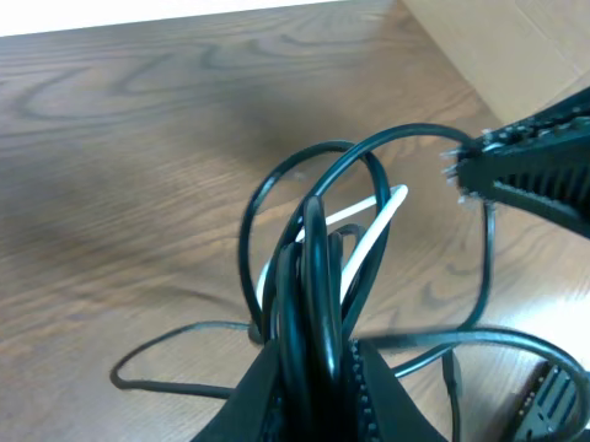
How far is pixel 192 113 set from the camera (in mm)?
540

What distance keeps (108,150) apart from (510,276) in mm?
617

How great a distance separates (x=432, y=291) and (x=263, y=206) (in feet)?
0.875

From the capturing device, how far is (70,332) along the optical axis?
0.379 m

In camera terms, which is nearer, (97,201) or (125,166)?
(97,201)

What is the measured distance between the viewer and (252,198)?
0.489 meters

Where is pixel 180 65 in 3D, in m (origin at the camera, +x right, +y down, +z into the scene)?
(-0.159, -0.217, 0.568)

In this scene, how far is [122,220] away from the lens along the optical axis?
1.450ft

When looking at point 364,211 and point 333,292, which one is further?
point 364,211

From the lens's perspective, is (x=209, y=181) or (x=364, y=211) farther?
(x=364, y=211)

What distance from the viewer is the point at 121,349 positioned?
0.387 m

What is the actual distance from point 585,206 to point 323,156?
0.448 m

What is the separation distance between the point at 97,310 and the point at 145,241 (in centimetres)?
8.4

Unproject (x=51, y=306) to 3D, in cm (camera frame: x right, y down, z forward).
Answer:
(-22.5, 7.9, 38.2)

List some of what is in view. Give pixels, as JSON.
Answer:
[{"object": "white cord", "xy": [385, 219]}]

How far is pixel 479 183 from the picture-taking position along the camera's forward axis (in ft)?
0.558

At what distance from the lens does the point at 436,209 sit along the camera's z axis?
63.6cm

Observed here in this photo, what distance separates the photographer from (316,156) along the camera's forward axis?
23.19 inches
